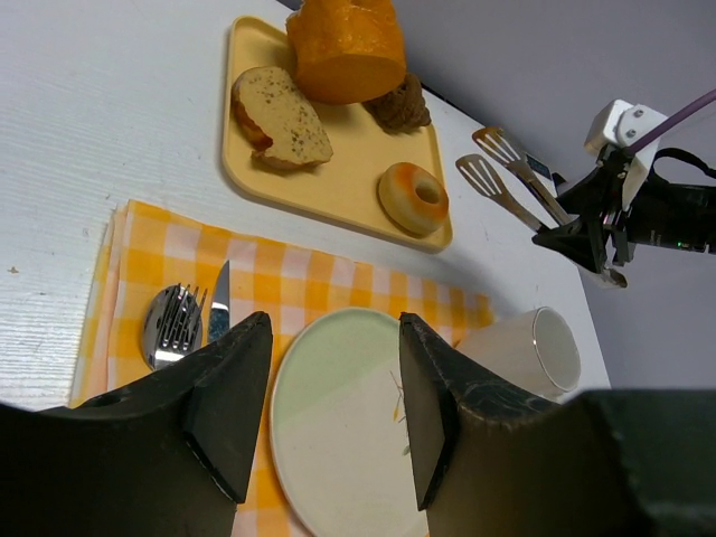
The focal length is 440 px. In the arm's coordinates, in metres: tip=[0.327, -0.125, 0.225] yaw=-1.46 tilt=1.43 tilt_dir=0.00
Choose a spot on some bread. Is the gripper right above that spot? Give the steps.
Bread: pixel (281, 115)
Spot straight below the gripper: (151, 412)
Gap right in the image: about 0.050 m
Gap up in the image: about 0.282 m
Image right, in the arm's axes = (cos(yaw), sin(yaw)) = (cos(-1.46), sin(-1.46)) = (0.111, -0.994)
Image up, in the arm's axes = (-sin(yaw), cos(yaw)) = (0.994, 0.111)
Move = gap right * image right + gap up * image up = 0.050 * (0.111, -0.994) + 0.282 * (0.994, 0.111) = (0.286, -0.018) m
Target = tip + move = (0.327, -0.125) + (0.286, -0.018) = (0.613, -0.143) m
Distance to move = sqrt(0.286^2 + (-0.018)^2) = 0.287 m
Lined up (within 0.02 m)? 0.287 >= 0.02, so no
